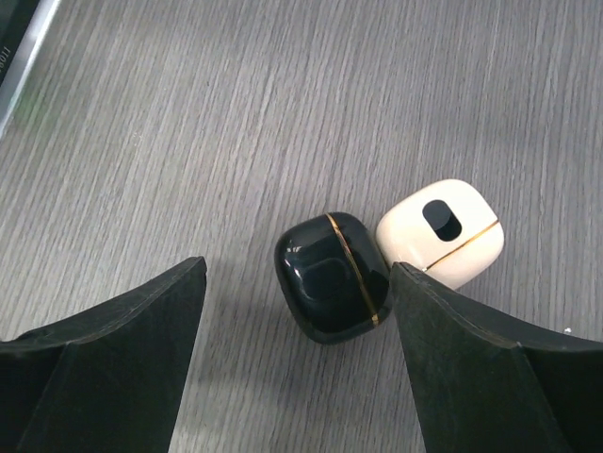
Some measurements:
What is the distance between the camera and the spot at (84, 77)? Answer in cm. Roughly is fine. Around 19cm
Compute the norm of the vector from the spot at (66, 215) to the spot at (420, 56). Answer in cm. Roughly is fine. Around 20cm
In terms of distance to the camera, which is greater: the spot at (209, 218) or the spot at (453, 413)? The spot at (209, 218)
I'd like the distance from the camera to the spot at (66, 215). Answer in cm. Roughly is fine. Around 17cm
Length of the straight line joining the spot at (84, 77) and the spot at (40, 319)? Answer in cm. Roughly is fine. Around 12cm
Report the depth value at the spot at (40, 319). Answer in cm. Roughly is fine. Around 16cm
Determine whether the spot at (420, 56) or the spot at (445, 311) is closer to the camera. The spot at (445, 311)
